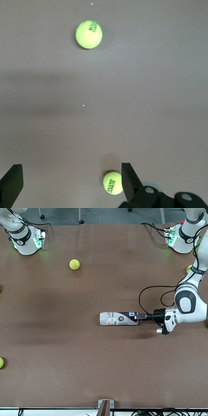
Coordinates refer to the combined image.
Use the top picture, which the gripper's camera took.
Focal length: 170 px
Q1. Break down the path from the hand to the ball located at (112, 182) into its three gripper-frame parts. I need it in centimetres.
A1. To get to the ball located at (112, 182): 10.7 cm to the right, 22.4 cm down and 33.6 cm forward.

